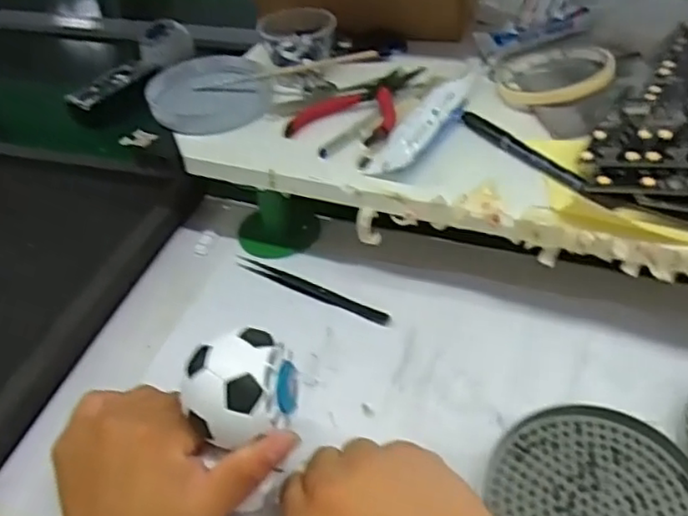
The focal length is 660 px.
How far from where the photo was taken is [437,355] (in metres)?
0.44

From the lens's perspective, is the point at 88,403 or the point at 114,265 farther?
the point at 114,265

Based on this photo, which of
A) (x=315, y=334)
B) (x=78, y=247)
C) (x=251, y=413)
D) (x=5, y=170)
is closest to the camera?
(x=251, y=413)

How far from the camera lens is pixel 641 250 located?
0.39 metres

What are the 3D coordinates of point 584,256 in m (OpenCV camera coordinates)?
(0.147, -0.001, 0.408)

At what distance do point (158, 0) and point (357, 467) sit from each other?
1469 mm

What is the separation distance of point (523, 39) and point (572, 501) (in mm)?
384

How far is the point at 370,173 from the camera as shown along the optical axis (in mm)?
451

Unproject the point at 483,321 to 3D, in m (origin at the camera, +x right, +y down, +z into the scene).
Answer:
(0.096, 0.044, 0.457)

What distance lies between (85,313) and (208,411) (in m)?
0.20

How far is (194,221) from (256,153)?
0.12 m

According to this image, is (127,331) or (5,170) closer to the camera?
(127,331)

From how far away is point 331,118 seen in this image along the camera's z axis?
0.51m

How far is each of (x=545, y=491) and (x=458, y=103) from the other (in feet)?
0.90

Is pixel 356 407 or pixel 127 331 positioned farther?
pixel 127 331

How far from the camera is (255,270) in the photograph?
1.685 ft

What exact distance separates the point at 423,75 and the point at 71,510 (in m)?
0.41

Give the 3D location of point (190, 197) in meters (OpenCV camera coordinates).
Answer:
(-0.135, -0.053, 0.574)

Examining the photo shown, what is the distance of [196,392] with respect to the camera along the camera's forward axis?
32.5 centimetres

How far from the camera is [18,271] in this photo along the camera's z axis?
0.86 metres

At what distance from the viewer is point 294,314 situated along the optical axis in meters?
0.48

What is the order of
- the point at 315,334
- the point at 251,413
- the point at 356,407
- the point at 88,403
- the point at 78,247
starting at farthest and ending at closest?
the point at 78,247 → the point at 315,334 → the point at 356,407 → the point at 88,403 → the point at 251,413

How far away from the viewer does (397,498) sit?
0.30 metres
